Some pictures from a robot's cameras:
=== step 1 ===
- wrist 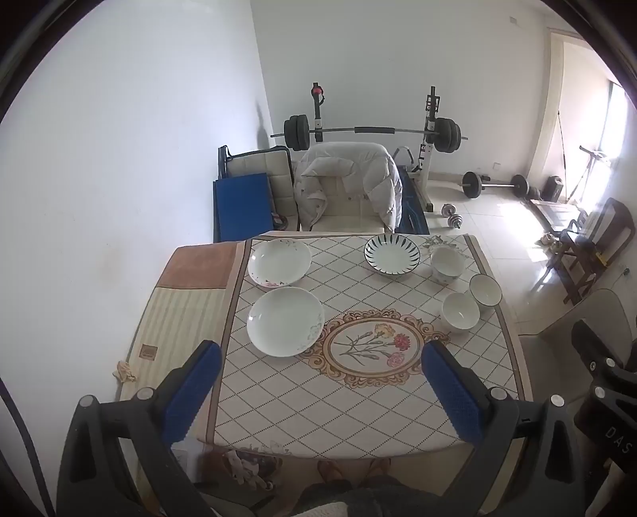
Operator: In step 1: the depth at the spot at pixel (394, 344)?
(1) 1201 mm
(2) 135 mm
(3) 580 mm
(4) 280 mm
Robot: 3
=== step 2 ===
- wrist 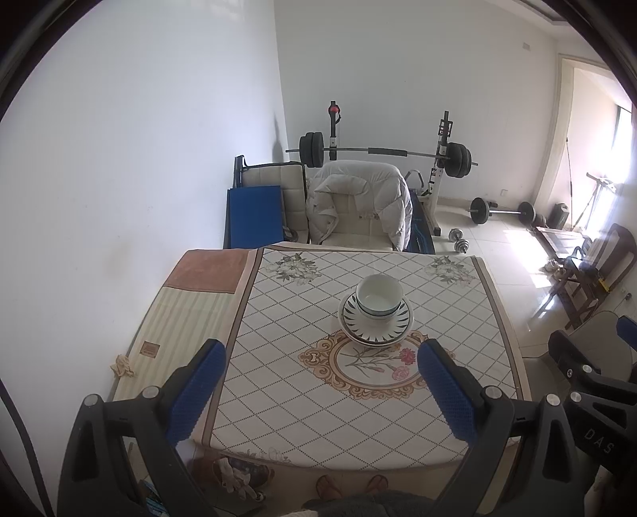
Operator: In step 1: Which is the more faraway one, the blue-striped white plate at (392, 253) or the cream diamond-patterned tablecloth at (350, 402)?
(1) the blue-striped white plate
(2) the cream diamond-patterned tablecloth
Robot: 1
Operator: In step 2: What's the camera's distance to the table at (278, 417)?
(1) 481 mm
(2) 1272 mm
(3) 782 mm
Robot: 1
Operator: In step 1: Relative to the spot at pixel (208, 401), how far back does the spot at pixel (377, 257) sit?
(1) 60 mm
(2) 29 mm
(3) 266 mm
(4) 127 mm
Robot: 3
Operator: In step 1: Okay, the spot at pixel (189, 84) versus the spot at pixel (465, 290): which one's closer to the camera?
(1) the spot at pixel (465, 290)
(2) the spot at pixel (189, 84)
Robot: 1
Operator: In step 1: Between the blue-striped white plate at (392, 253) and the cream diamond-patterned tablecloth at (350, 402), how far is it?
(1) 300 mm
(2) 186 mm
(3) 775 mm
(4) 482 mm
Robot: 4
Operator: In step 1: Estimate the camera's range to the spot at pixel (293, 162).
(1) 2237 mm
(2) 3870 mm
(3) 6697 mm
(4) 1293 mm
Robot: 4
